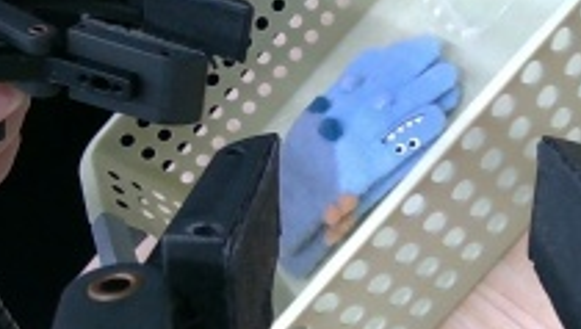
<question>Compute the depth of the point at [385, 92] in camera coordinates. Answer in millimeters. Roughly is fine.</question>
<answer>311 millimeters.</answer>
<question>Give an estimate of the distance between the point at [128, 103] and the point at [408, 327]. Answer in millimeters. Roughly is fine.</question>
<answer>136 millimeters.</answer>
<question>Length of the straight line joining the point at [457, 186] and the point at [347, 167]? Answer in millimeters. Roughly is fine.</question>
<answer>95 millimeters.</answer>
<question>For this image, is the point at [347, 167] less than 100 millimeters away from the camera? True or false?</question>
<answer>False.</answer>
